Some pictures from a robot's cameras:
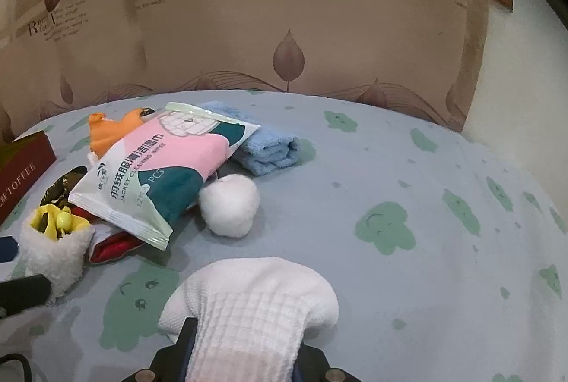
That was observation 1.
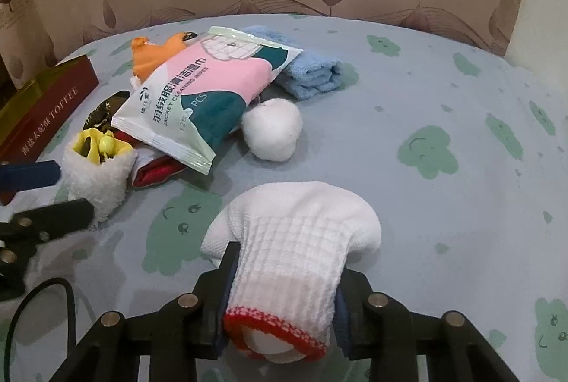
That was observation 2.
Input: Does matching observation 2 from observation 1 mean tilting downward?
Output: yes
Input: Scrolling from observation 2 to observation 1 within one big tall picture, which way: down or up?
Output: up
